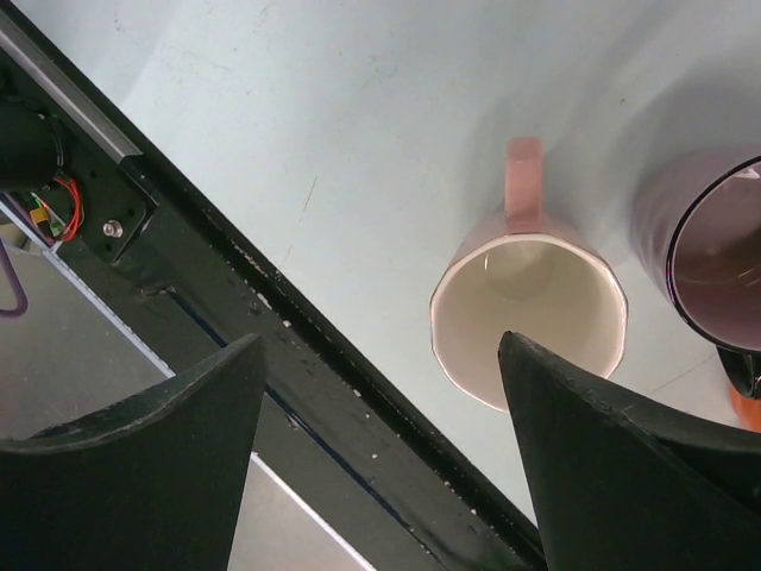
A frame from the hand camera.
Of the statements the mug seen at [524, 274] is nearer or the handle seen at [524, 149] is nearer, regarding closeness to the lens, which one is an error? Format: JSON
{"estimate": "the mug is nearer"}
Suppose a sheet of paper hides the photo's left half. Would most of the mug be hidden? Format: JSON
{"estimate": "no"}
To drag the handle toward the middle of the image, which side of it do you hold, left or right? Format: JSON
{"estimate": "left"}
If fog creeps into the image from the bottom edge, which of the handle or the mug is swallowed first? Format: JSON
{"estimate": "the mug"}
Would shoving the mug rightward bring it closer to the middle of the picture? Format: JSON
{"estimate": "no"}
